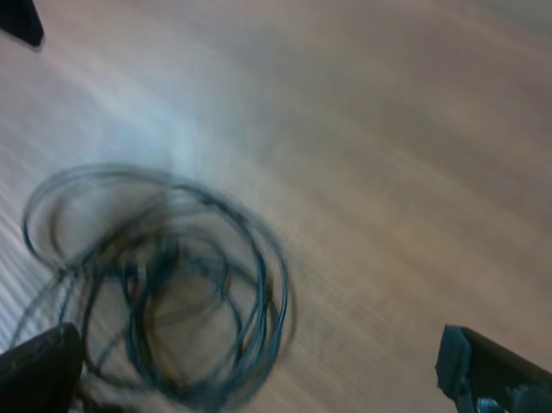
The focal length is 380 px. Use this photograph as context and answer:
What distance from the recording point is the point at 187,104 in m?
0.370

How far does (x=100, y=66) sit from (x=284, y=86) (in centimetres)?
19.5

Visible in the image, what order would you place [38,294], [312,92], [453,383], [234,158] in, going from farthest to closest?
[312,92] → [234,158] → [38,294] → [453,383]

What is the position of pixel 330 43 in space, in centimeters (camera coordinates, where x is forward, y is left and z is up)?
(41.3, -6.0, 17.9)

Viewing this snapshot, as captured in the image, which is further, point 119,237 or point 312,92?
point 312,92

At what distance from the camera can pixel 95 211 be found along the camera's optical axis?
31.7cm

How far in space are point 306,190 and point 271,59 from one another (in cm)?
16.1

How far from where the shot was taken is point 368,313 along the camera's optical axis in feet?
0.942

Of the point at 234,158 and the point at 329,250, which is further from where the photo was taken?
the point at 234,158

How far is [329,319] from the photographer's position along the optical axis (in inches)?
11.18

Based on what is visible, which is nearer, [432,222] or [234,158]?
[432,222]

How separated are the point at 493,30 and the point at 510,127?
136 millimetres

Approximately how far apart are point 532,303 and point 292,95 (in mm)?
274

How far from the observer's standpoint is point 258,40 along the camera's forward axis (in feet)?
1.355

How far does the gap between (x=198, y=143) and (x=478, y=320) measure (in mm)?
276

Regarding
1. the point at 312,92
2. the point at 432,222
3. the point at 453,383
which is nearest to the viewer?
the point at 453,383

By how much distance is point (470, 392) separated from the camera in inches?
3.36

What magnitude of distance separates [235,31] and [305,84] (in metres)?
0.107

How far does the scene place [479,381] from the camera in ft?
0.268

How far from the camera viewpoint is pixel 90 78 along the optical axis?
38.2 centimetres

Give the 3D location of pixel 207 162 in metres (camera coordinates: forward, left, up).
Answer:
(0.341, 0.062, 0.040)

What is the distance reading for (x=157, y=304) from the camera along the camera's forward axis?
0.285m

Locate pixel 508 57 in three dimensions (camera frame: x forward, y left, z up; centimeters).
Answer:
(41.0, -25.1, 16.2)
